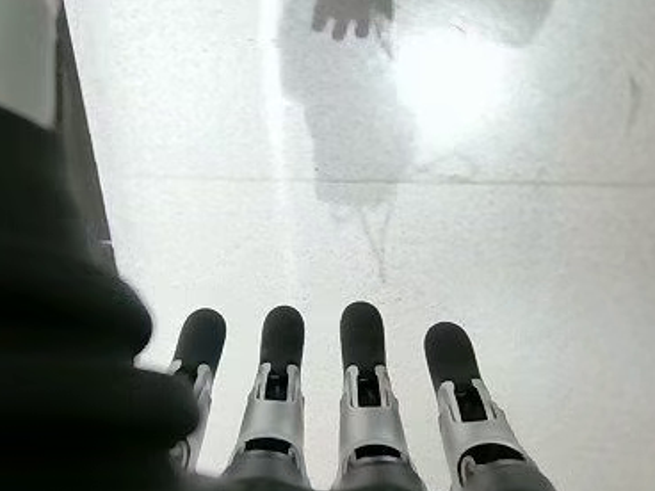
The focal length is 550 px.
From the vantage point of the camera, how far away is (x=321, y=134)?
0.58 metres

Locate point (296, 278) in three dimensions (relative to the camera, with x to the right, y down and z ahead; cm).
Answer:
(-3.7, 3.8, 65.3)

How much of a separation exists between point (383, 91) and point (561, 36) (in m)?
0.16

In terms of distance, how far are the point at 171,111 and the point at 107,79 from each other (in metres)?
0.08

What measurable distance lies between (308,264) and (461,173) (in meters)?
0.20

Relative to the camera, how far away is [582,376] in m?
0.64

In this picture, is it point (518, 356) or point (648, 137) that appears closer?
point (648, 137)

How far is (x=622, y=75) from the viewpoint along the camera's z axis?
0.51 meters

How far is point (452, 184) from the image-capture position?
577mm

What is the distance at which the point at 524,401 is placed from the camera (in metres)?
0.67

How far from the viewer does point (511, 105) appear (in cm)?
53.8

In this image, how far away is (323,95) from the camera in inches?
22.08

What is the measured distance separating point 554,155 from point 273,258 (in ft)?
1.03

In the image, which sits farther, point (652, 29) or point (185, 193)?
point (185, 193)

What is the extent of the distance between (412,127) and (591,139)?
0.17m

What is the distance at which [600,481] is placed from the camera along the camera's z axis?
69.6cm

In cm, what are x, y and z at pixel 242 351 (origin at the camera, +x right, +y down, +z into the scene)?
(-10.7, 13.2, 70.7)

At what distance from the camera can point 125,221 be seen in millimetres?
657

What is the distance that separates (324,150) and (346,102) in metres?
0.06

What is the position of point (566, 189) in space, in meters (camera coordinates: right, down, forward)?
(0.233, -0.056, 0.562)
